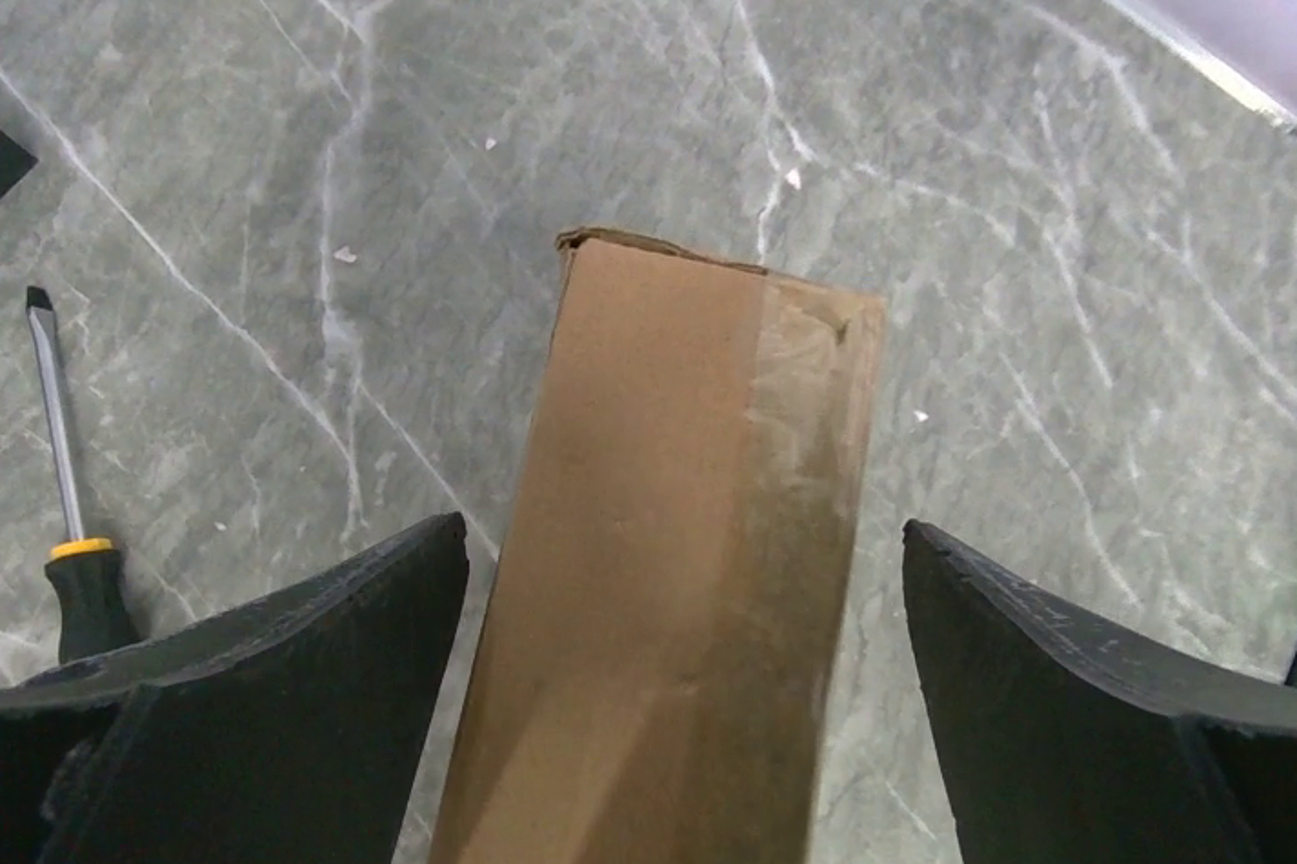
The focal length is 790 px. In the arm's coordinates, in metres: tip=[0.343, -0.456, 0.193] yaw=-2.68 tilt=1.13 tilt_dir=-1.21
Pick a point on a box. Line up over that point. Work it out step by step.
Box: pixel (633, 763)
Where the gripper would land: (682, 533)
Error right in the image ~ -0.009 m
Error up in the image ~ -0.039 m
Image right, in the arm's axes = (cos(yaw), sin(yaw)) = (cos(-2.68), sin(-2.68)) = (-0.895, -0.445)
Image up, in the arm's axes = (-sin(yaw), cos(yaw)) = (0.445, -0.895)
Move = error right * image right + error up * image up = -0.009 * (-0.895, -0.445) + (-0.039) * (0.445, -0.895) = (-0.009, 0.039) m
Goal = tip + move = (0.343, -0.456) + (-0.009, 0.039) = (0.334, -0.417) m
Length of the move = sqrt((-0.009)**2 + 0.039**2) = 0.040 m
Lined up already (within 0.02 m)? 0.040 >= 0.02, so no
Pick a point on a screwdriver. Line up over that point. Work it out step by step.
Screwdriver: pixel (82, 568)
Where the gripper would land: (682, 533)
Error right in the image ~ -0.181 m
Error up in the image ~ 0.000 m
Image right, in the arm's axes = (cos(yaw), sin(yaw)) = (cos(-2.68), sin(-2.68)) = (-0.895, -0.445)
Image up, in the arm's axes = (-sin(yaw), cos(yaw)) = (0.445, -0.895)
Move = error right * image right + error up * image up = -0.181 * (-0.895, -0.445) + 0.000 * (0.445, -0.895) = (0.162, 0.081) m
Goal = tip + move = (0.343, -0.456) + (0.162, 0.081) = (0.505, -0.375) m
Length of the move = sqrt(0.162**2 + 0.081**2) = 0.181 m
Lined up already (within 0.02 m)? 0.181 >= 0.02, so no
